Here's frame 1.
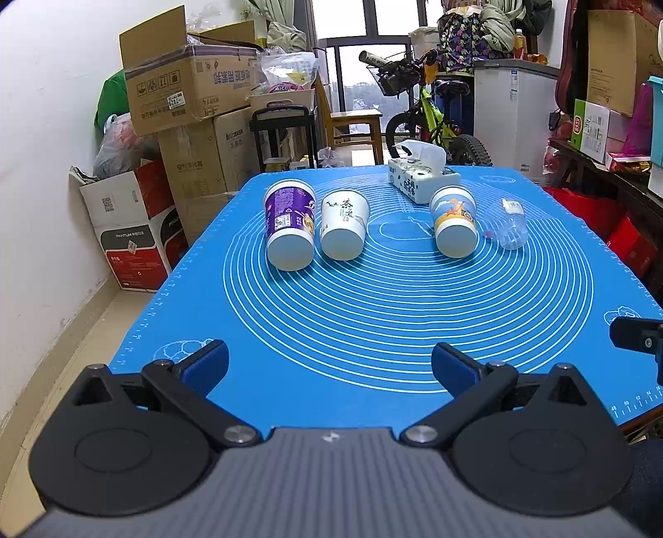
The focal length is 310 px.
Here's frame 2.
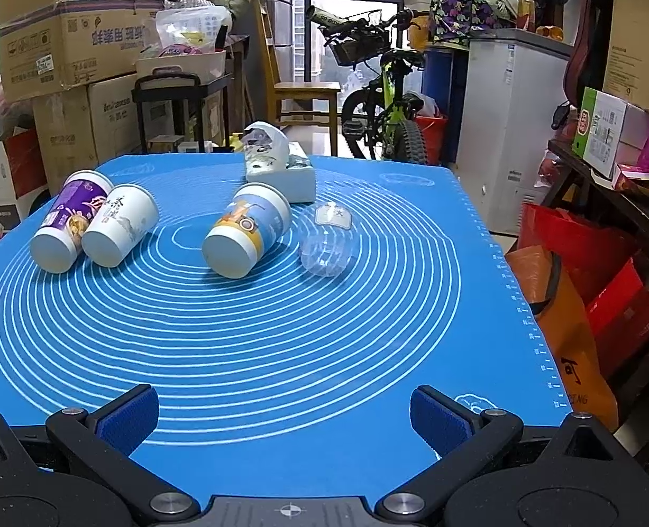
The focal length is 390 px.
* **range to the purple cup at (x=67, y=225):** 357 millimetres.
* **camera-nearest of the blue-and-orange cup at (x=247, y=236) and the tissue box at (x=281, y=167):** The blue-and-orange cup.
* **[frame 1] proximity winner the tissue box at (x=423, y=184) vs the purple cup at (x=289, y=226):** The purple cup.
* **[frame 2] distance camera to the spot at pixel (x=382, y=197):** 563 millimetres.
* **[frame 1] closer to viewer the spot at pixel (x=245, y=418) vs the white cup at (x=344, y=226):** The spot at pixel (x=245, y=418).
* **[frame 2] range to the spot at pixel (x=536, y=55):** 1120 millimetres.
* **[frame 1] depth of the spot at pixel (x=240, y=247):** 439 millimetres.
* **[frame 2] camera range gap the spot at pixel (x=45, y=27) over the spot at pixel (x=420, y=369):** 340 millimetres.
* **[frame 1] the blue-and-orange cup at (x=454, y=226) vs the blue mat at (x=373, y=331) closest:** The blue mat.
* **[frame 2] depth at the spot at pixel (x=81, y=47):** 709 millimetres.
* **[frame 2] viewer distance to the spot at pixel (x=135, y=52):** 905 millimetres.
